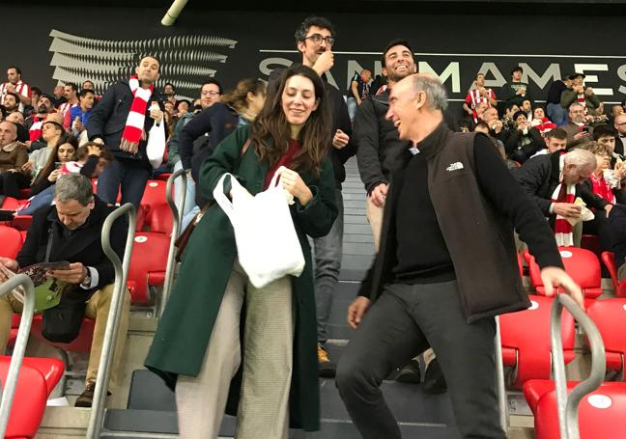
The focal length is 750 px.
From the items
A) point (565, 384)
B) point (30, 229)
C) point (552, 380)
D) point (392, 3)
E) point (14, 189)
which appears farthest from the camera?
point (392, 3)

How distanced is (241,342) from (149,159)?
254 centimetres

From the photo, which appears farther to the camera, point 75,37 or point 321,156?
point 75,37

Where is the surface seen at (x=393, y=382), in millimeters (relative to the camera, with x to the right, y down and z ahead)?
(327, 662, 3051)

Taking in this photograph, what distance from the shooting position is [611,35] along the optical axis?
1309 centimetres

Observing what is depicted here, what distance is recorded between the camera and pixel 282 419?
2.29 metres

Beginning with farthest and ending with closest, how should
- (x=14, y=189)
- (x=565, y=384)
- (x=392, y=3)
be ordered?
(x=392, y=3) > (x=14, y=189) > (x=565, y=384)

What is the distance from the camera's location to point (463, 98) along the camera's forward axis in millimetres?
12703

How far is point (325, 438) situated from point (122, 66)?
11.5m

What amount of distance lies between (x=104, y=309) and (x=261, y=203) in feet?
4.18

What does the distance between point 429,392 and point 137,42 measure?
11.6 m

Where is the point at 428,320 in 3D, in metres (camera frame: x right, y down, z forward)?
(0.33, 0.29, 2.17)

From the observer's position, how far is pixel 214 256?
2.29m

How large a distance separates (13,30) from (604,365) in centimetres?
1349

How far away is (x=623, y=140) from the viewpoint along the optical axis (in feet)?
27.1

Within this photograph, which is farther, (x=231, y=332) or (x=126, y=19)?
(x=126, y=19)

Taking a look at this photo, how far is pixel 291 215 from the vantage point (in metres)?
2.36

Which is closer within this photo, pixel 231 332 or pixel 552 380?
pixel 231 332

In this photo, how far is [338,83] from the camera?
42.1 feet

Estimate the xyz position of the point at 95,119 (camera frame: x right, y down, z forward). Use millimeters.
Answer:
(-1362, -628, 4703)

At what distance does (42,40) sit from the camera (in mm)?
13383

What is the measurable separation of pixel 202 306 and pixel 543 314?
1644mm

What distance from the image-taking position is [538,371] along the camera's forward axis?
3.10 metres
